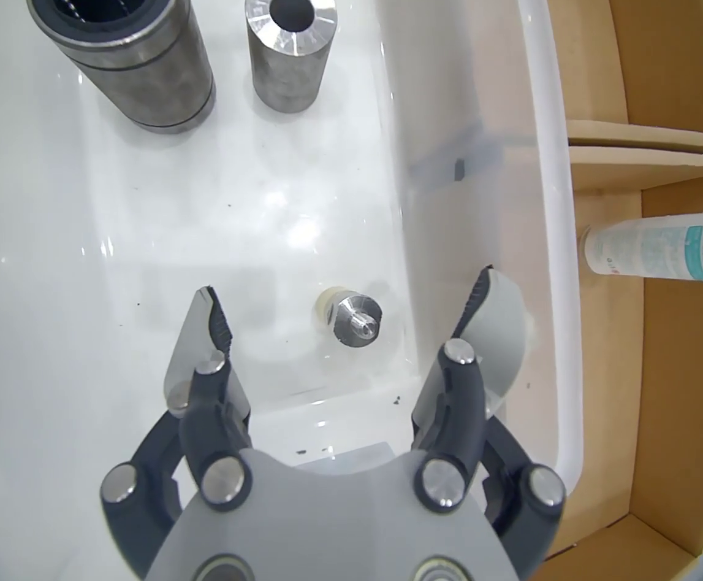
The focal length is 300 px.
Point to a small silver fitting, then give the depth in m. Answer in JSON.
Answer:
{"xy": [350, 326], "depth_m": 0.132}

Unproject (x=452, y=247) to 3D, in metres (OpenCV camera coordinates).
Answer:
(0.051, -0.022, 0.151)

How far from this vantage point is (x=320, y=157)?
16.8 centimetres

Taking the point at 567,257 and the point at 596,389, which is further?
the point at 596,389

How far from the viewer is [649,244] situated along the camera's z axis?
172mm

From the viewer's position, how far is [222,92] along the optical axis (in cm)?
15.1

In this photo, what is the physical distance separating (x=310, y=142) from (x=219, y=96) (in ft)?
0.18

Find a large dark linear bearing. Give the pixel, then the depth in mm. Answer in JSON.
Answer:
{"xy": [122, 48], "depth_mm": 83}

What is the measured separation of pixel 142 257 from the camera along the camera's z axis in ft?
0.49

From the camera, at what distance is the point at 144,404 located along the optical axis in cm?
15.7

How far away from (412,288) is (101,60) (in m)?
0.18

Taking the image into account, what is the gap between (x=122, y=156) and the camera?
5.59 inches

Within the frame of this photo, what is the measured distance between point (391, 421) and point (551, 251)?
5.80 inches

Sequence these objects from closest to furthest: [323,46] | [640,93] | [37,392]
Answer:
[323,46]
[37,392]
[640,93]

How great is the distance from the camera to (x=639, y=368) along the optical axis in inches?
9.83

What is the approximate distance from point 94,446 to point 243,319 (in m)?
0.11

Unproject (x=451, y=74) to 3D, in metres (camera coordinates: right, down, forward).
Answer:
(0.044, -0.097, 0.124)

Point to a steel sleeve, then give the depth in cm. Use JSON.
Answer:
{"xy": [292, 42], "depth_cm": 11.2}

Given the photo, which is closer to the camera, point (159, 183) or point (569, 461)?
point (569, 461)

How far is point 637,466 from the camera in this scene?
260mm
